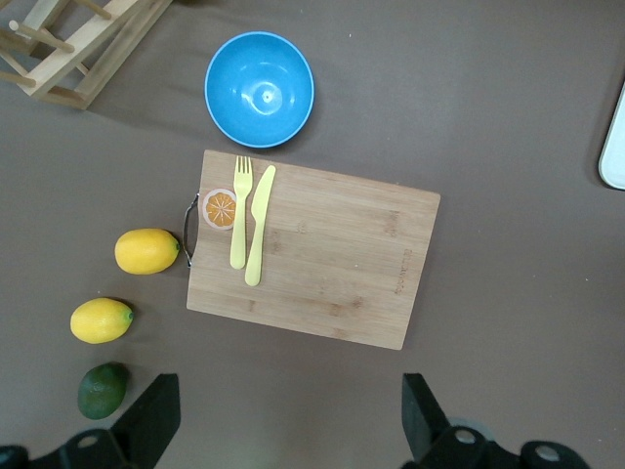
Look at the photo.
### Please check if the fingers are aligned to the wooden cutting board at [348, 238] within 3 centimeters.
no

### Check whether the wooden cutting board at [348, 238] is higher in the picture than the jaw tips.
yes

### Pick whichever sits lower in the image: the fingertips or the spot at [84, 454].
the spot at [84, 454]

